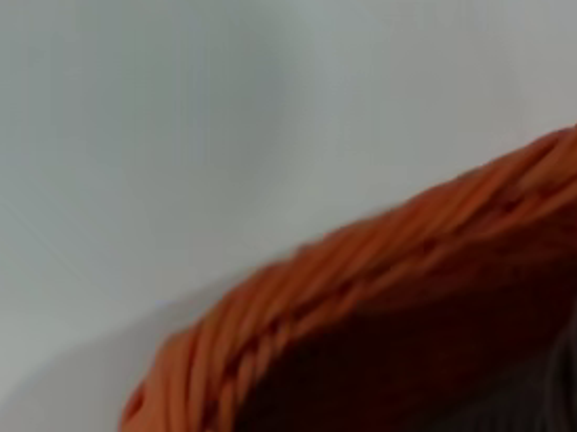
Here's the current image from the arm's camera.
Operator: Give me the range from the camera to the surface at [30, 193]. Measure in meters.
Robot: approx. 0.292 m
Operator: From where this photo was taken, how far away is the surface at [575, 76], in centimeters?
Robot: approx. 37.6 cm
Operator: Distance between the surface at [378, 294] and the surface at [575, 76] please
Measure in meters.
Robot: approx. 0.160 m
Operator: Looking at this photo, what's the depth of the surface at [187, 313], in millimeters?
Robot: approx. 315 mm
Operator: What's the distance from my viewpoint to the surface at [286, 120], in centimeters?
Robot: approx. 32.7 cm
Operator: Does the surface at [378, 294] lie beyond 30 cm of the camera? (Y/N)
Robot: N
